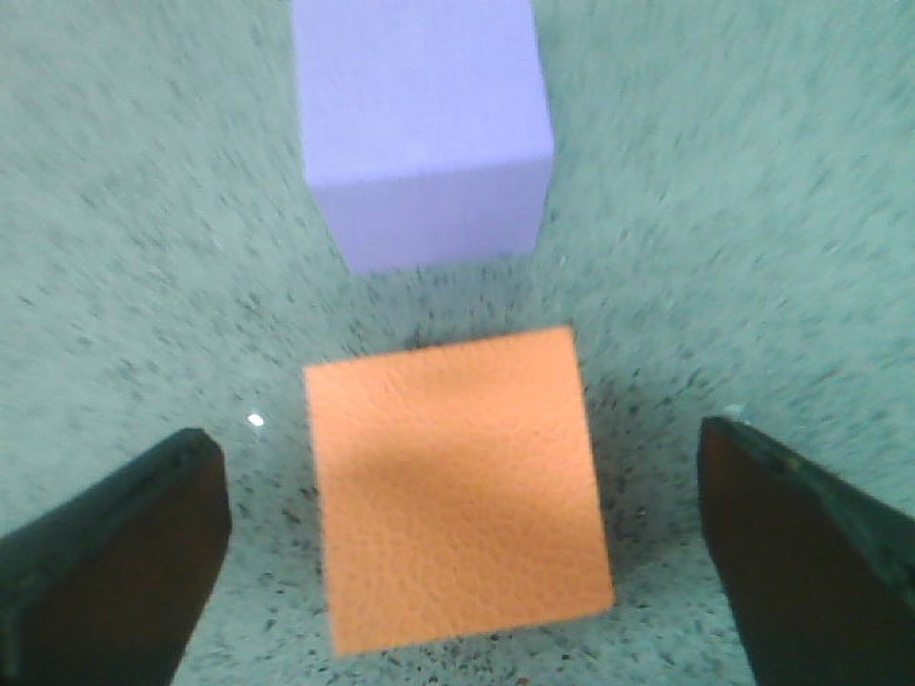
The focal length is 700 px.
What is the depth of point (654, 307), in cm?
21.8
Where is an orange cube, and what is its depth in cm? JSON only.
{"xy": [455, 463], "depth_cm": 14.5}
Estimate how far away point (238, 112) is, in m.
0.242
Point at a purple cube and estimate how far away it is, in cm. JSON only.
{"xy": [423, 113], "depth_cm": 17.0}
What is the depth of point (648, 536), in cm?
19.8
